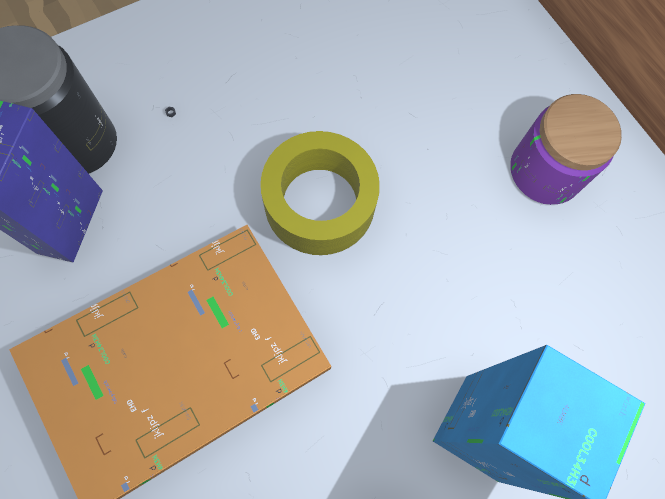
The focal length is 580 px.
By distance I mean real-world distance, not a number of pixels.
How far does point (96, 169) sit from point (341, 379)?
0.325 metres

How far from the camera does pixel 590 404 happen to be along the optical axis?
35.0 centimetres

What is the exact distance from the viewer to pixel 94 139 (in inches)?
22.40

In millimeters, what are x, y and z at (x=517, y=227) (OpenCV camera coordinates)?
(197, -23, 607)

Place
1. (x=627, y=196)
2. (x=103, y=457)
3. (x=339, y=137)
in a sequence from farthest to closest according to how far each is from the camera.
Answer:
(x=627, y=196) > (x=339, y=137) > (x=103, y=457)

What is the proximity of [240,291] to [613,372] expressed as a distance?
1.235ft

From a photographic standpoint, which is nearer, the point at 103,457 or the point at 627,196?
the point at 103,457

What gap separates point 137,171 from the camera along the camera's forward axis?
612mm

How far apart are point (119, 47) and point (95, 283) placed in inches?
10.57

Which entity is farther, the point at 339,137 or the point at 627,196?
the point at 627,196

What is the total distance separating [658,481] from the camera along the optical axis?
1.745 feet

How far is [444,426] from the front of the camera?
52.2cm

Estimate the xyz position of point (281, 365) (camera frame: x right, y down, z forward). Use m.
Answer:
(-0.046, 0.106, 0.533)

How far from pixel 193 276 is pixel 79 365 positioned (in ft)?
0.405

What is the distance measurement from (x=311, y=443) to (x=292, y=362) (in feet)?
0.252

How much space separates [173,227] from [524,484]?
40.0 centimetres

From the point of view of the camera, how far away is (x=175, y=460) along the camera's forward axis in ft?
1.660

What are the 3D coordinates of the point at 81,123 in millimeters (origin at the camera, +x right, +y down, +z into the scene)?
(-226, -114, 539)

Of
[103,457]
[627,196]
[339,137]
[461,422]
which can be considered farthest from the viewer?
[627,196]

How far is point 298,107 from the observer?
0.642 metres

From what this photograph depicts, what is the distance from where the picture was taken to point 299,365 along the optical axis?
1.749 feet

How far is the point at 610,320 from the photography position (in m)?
0.578
